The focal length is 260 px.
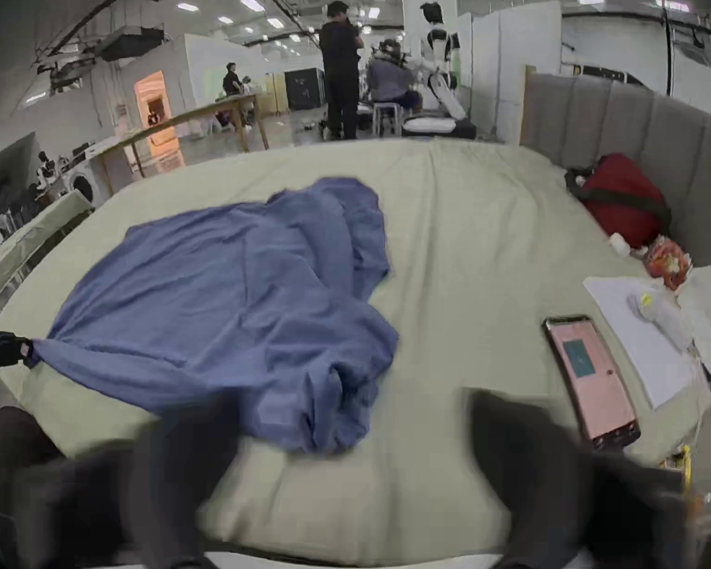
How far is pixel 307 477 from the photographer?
0.167 meters

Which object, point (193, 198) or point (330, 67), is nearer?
point (193, 198)

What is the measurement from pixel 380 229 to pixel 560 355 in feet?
0.982

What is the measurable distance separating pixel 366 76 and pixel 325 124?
0.873 meters

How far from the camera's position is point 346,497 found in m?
0.155

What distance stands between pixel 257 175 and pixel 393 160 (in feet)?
1.344

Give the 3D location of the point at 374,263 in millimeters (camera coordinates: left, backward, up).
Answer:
(-25, -339, 28)

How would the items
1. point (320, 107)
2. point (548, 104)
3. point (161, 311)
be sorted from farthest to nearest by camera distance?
1. point (320, 107)
2. point (548, 104)
3. point (161, 311)

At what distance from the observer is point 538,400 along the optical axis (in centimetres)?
19.0

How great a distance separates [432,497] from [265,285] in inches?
10.73

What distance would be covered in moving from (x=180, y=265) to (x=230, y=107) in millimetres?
1746

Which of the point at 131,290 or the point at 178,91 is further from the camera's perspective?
the point at 178,91

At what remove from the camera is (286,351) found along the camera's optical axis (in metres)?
0.233

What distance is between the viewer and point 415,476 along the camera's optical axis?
0.163 m

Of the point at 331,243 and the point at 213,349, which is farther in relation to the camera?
the point at 331,243

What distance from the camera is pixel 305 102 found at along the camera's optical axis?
6.252 metres

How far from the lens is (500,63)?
2.006 metres

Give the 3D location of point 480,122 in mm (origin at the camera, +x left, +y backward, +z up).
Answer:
(-1707, -2863, 2198)

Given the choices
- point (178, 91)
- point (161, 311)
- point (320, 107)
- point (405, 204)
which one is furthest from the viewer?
point (320, 107)

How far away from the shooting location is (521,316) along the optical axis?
10.30 inches

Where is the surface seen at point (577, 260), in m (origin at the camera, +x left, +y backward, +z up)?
(-0.357, -0.322, 0.035)

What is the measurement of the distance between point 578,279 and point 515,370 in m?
0.207

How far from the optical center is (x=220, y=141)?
182.82 inches
